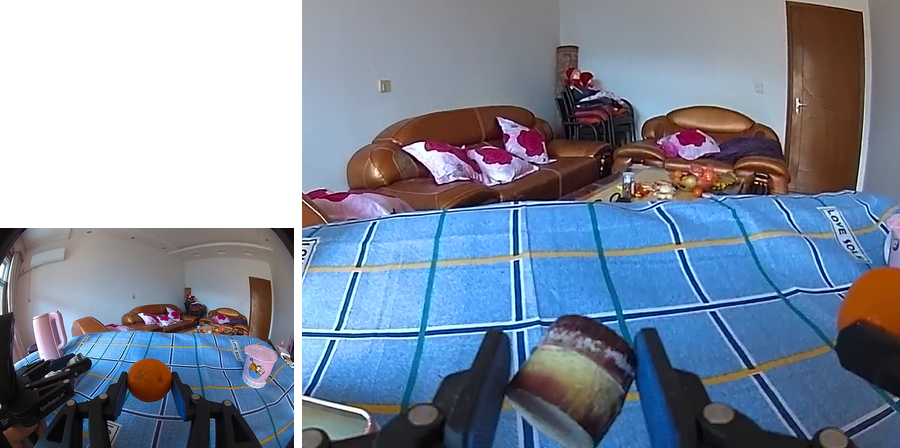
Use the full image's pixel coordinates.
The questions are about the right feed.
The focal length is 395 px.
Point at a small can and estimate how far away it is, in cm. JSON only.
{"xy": [573, 391], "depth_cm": 9.9}
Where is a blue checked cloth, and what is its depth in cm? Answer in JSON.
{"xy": [467, 288], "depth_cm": 32.5}
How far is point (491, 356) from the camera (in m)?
0.102
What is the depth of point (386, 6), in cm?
220.5
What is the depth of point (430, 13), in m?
2.576
